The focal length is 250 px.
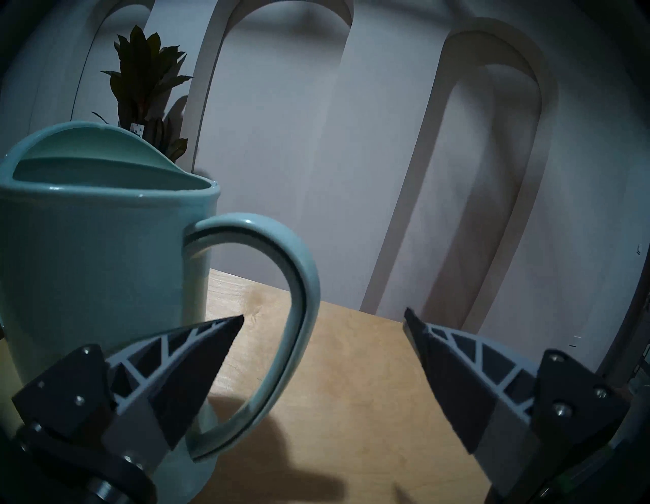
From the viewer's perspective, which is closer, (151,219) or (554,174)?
(151,219)

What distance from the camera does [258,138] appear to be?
4.890ft

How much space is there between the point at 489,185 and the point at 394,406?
1644 millimetres

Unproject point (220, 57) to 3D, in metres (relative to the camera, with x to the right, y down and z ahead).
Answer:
(-0.641, -1.224, 1.381)

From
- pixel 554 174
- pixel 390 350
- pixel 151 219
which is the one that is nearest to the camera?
pixel 151 219

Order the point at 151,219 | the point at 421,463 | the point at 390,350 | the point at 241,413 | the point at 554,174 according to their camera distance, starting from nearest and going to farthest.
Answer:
the point at 151,219 < the point at 241,413 < the point at 421,463 < the point at 390,350 < the point at 554,174

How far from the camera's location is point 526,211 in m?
1.319

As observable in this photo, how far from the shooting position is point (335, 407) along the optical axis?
0.253 meters

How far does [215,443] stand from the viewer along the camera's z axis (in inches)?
4.70

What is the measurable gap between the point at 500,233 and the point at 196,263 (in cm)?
187.3

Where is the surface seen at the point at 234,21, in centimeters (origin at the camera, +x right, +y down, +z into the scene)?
(-55.4, -146.1, 131.6)

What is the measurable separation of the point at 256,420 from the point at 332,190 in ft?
4.243

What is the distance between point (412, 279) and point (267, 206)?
1.072m

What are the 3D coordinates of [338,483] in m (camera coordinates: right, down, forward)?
(0.014, 0.192, 0.174)

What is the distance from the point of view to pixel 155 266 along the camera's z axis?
0.086m

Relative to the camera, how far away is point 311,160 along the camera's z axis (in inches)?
58.74

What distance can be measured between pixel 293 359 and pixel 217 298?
325mm

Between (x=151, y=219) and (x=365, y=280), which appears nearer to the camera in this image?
(x=151, y=219)

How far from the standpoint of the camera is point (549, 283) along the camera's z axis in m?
1.364

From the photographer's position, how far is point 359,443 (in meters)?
0.216

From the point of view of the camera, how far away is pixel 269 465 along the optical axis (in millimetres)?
177

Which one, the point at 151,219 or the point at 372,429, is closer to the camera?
the point at 151,219

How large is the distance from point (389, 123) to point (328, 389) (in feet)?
4.301
